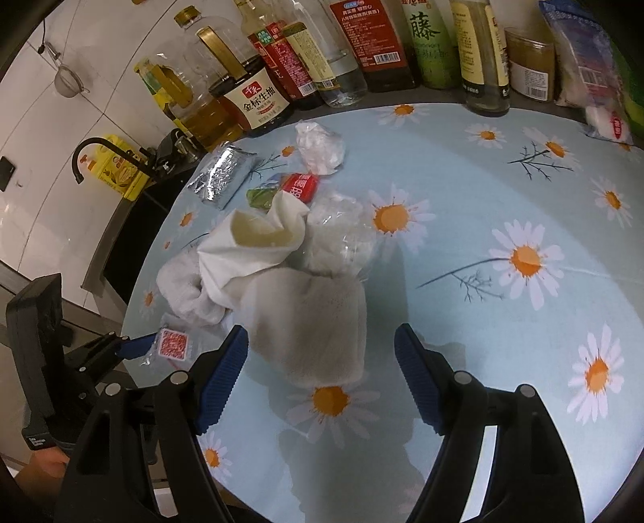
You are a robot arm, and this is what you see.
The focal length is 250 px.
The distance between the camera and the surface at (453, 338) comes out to 12.5 cm.
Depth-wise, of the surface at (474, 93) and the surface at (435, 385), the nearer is the surface at (435, 385).
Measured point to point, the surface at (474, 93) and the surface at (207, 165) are 30.3 cm apart.
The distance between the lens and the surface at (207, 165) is 25.4 cm.
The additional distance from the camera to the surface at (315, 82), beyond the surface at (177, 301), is 8.8 cm.
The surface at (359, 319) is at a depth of 13.0 cm.
